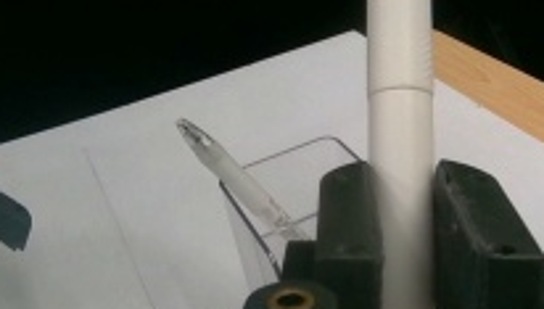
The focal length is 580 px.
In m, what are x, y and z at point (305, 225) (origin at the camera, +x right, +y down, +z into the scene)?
(0.014, 0.030, 0.240)

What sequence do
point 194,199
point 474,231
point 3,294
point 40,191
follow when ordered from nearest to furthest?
point 474,231 → point 3,294 → point 194,199 → point 40,191

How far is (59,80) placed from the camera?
84.1 centimetres

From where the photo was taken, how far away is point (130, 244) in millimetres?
394

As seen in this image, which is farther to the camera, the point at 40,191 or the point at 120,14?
the point at 120,14

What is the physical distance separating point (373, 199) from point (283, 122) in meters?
0.401

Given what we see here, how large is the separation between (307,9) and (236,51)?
0.160m

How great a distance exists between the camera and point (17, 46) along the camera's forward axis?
0.795 metres

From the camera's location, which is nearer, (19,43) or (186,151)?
(186,151)

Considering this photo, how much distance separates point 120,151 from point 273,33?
0.577 m

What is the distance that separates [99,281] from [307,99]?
239 mm

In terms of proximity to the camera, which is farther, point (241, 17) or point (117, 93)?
point (241, 17)

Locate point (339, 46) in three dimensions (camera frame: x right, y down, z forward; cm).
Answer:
(7.1, -11.1, 59.3)

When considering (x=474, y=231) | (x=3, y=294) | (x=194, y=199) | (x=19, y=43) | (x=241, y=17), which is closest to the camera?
(x=474, y=231)

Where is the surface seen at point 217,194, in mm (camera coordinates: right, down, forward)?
(-37, 29, 424)

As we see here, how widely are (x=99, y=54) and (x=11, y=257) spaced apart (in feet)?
1.658

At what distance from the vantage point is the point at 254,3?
0.969 m

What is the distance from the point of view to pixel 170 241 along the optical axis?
1.276 feet

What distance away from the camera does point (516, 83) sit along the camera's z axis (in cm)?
52.3

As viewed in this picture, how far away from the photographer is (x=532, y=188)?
37.0 cm

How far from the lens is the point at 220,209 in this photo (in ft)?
1.339

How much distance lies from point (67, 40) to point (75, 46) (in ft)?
0.040

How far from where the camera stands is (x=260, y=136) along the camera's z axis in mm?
479
